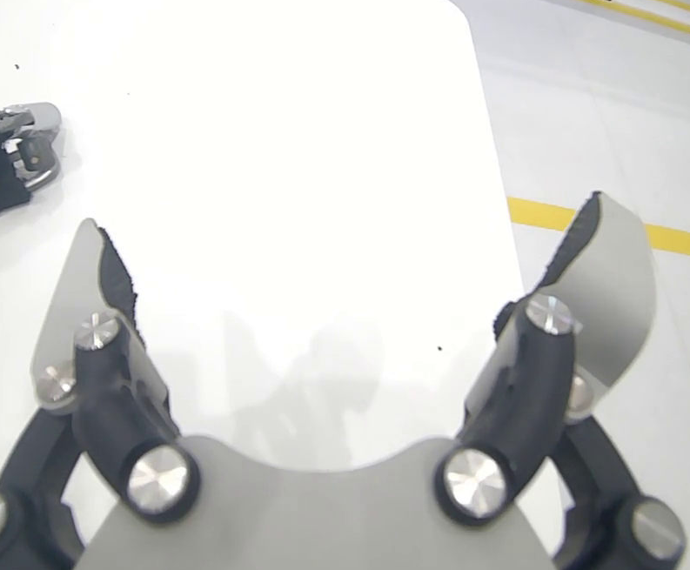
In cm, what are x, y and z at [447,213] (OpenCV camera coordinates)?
(6.9, -4.7, 27.8)

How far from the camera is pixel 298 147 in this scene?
0.887 ft

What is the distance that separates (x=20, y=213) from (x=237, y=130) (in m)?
0.14

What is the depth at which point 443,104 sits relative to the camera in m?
0.32

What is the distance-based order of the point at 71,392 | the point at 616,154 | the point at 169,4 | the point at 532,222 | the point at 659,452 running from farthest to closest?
1. the point at 616,154
2. the point at 532,222
3. the point at 659,452
4. the point at 169,4
5. the point at 71,392

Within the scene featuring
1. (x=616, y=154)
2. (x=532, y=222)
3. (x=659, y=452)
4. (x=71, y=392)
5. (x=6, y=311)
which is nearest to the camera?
(x=71, y=392)

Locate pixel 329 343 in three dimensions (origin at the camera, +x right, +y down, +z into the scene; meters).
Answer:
(-0.008, 0.030, 0.227)

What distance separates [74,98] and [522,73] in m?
1.82

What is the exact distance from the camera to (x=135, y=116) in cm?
25.0

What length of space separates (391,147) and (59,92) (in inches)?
9.04

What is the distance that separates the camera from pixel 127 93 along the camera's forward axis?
10.05 inches

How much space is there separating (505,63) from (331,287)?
180.5 cm

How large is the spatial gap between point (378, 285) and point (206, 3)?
277 millimetres

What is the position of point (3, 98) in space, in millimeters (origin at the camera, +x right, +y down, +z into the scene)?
(-219, -115, 232)

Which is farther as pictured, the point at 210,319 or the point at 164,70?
the point at 164,70

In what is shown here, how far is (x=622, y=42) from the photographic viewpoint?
6.256ft

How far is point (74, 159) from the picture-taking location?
0.751 feet

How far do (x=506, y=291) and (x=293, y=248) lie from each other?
13.3 cm

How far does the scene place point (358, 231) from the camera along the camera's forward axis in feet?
0.84

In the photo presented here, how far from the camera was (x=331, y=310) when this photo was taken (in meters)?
0.23

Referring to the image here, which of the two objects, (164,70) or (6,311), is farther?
(164,70)

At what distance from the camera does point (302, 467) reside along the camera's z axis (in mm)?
202

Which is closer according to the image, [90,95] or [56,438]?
[56,438]
